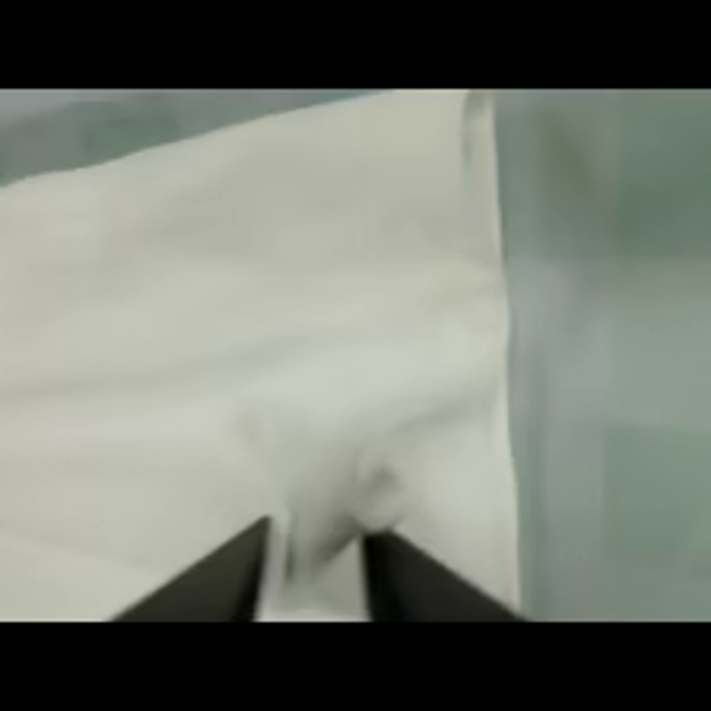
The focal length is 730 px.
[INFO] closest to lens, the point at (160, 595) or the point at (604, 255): the point at (160, 595)
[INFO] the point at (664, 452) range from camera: 7.4 in
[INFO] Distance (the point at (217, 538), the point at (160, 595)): 3.0 in
